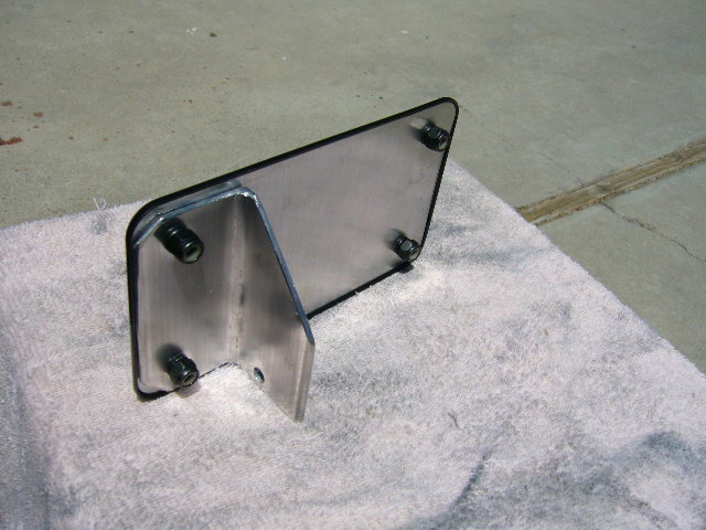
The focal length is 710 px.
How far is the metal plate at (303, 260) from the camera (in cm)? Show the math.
Endpoints: (137, 392), (456, 103)
True span ~ 19.3 cm
Span in the image = sqrt((456 - 137)**2 + (392 - 103)**2) = 430 px
Depth = focal length * true span / span in the image = 710 * 19.3 / 430 = 31.9 cm
